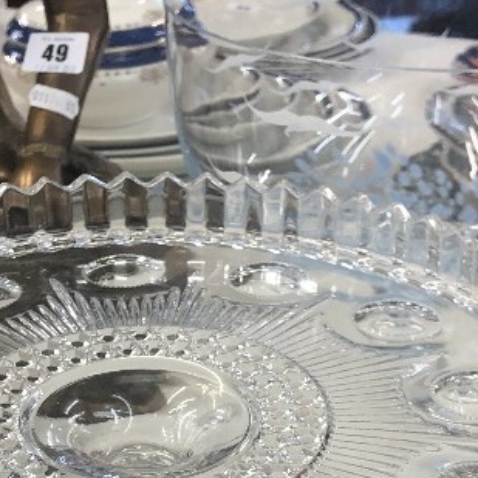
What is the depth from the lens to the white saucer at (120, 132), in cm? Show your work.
Opposite edges: (78, 126), (177, 137)
True size across the view ≈ 5.7 cm
Size in the image = √((177 - 78)² + (137 - 126)²) = 100 px
Focal length ≈ 1300 px
Distance = focal length × true size / size in the image = 1300 × 5.7 / 100 = 74.1 cm
